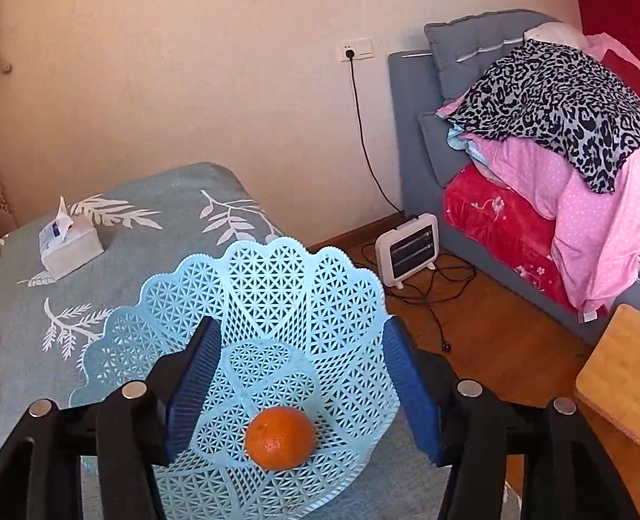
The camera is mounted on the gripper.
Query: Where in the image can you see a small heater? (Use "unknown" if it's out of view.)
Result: (x=408, y=252)
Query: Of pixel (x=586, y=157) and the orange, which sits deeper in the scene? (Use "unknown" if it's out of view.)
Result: pixel (x=586, y=157)
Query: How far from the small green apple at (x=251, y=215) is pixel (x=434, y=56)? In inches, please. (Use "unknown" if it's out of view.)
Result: unknown
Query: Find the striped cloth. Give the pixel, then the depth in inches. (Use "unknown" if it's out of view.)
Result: unknown
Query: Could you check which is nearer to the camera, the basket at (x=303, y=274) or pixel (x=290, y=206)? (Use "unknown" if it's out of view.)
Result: the basket at (x=303, y=274)
